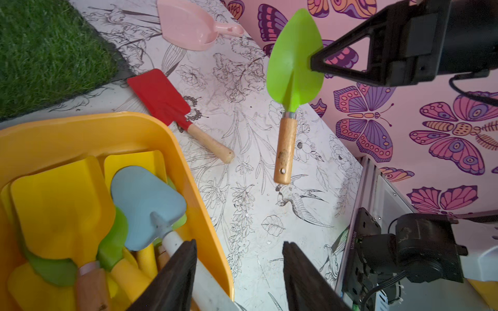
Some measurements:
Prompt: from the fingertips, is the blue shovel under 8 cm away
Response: nope

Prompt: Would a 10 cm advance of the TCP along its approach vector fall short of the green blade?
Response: nope

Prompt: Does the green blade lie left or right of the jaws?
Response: Left, as far as I can tell.

